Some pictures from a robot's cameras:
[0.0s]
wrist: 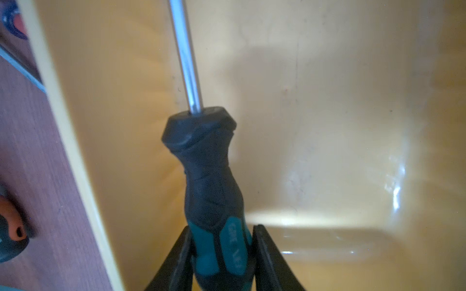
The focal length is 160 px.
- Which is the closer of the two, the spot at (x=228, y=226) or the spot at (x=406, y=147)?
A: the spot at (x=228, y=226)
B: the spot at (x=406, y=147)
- A
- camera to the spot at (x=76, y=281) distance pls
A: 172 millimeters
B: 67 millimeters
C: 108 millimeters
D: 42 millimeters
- A
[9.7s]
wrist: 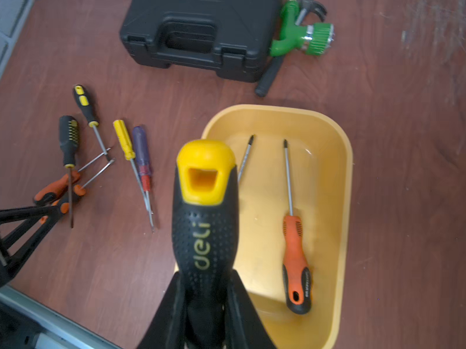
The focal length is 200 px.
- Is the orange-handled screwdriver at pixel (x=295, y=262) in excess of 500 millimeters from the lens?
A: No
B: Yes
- A
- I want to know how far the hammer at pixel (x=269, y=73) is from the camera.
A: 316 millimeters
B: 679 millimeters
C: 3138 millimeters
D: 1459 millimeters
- A
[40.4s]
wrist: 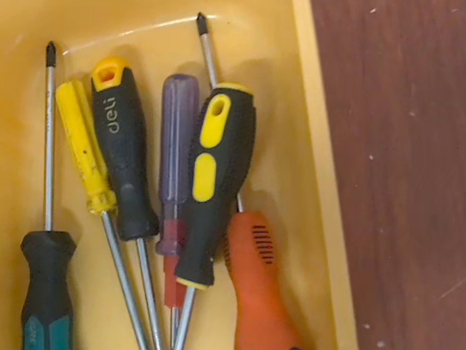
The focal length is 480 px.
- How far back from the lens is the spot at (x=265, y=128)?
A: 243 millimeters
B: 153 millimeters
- A
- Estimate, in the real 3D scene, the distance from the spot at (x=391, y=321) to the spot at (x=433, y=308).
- 17 millimeters
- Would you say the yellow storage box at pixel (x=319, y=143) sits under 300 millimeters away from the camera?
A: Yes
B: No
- A
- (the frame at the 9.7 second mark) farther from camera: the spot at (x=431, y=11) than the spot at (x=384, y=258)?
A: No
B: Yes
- B
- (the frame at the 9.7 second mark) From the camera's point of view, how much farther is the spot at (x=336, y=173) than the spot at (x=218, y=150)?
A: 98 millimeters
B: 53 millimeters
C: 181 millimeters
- C
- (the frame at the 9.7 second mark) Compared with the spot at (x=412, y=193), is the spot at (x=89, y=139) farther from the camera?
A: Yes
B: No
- A
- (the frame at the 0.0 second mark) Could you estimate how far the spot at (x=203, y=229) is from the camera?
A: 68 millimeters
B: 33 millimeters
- A
